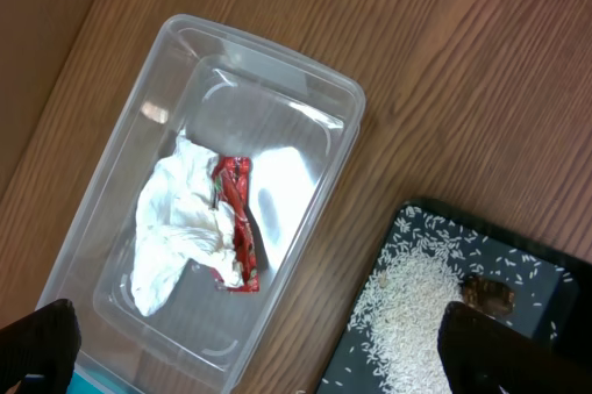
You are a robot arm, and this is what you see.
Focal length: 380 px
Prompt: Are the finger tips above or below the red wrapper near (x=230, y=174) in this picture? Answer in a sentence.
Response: The finger tips appear below the red wrapper near (x=230, y=174) in the picture.

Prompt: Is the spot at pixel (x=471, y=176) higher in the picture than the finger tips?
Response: Yes.

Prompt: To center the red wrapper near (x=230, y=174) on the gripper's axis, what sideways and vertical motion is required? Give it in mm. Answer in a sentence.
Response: Move 29mm left and 82mm down.

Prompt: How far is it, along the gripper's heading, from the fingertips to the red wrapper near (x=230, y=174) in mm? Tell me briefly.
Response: Looks like 285mm.

